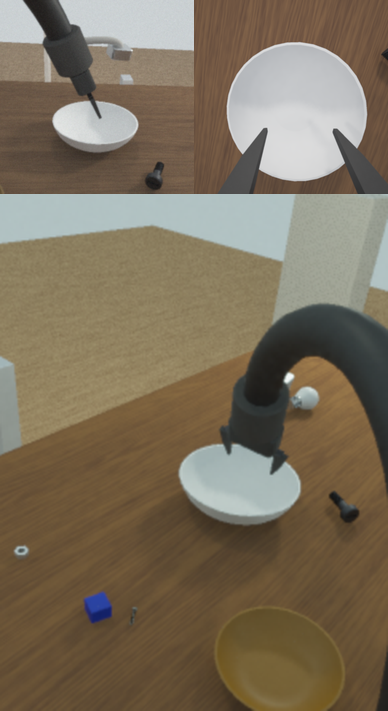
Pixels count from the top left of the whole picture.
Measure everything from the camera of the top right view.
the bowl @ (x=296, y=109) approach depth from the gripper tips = 81 millimetres
